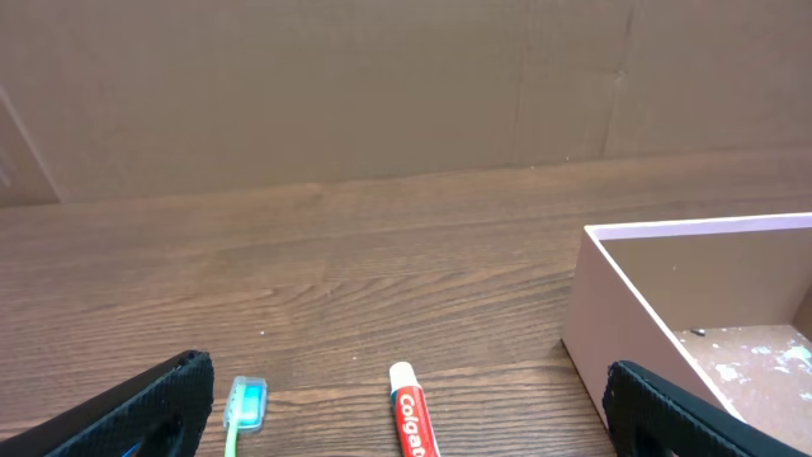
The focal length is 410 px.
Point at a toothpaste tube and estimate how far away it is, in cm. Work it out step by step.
Position in the image: (415, 417)
Opposite edges: (396, 415), (427, 407)
Size in the image = √((427 − 396)² + (415 − 407)²) = 32 px
Actual size ≈ 1.9 cm
Distance from the camera = focal length × actual size ÷ size in the image = 410 × 1.9 ÷ 32 = 24.3 cm
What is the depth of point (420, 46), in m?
0.529
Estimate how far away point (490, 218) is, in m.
0.495
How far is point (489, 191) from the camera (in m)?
0.561
